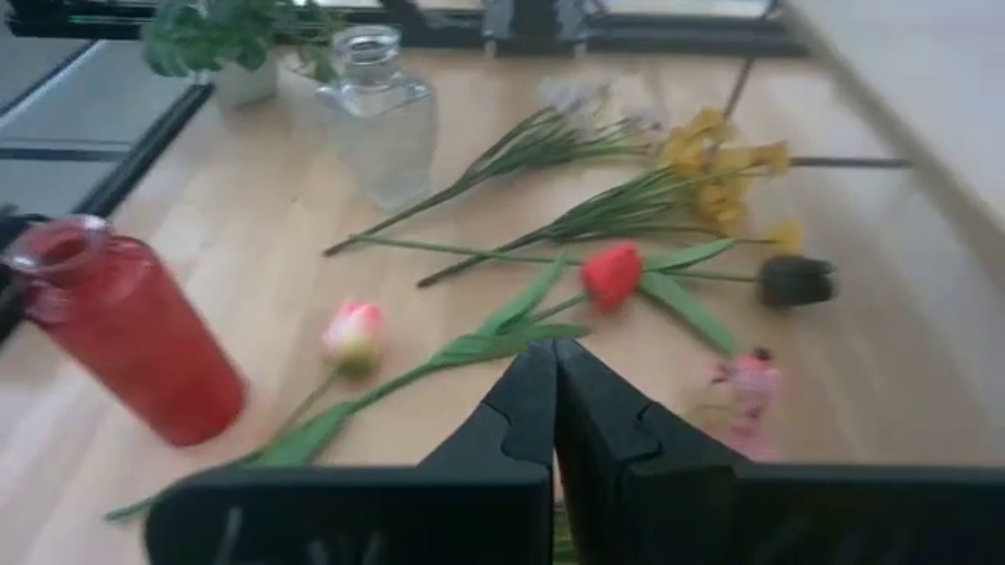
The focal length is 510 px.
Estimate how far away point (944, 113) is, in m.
0.244
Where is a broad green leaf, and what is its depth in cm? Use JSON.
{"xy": [657, 284], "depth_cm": 35.1}
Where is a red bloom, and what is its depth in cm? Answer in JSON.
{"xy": [613, 269], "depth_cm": 32.5}
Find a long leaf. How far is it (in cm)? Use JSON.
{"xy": [507, 316], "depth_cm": 32.2}
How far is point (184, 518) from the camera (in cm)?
3.4
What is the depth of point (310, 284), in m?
0.360
